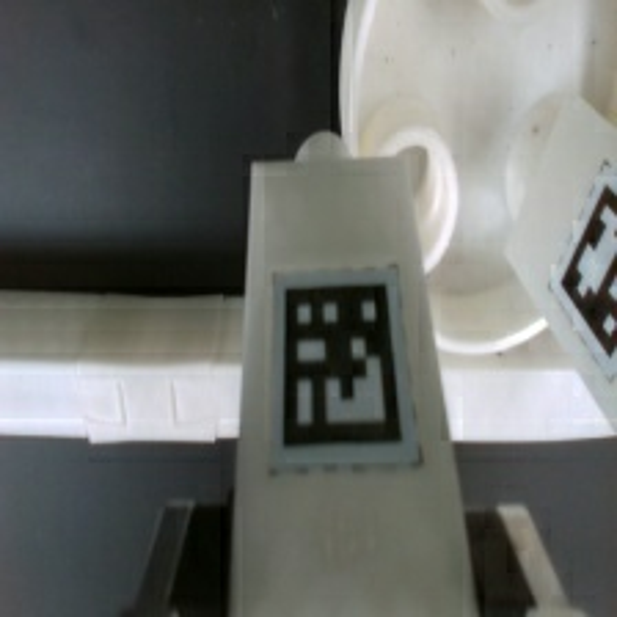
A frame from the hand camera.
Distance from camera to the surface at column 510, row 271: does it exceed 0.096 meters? yes
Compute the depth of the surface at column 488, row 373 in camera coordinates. The camera is 0.169 meters from the surface at column 488, row 373.
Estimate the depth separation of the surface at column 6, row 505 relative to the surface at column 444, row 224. 0.076 meters, approximately.
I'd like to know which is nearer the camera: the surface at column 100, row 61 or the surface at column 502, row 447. The surface at column 100, row 61, it seems.
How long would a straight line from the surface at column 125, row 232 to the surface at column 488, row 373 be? It's about 0.151 meters.
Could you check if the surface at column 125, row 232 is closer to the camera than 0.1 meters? no
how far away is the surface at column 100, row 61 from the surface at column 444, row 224 It's about 0.130 meters.
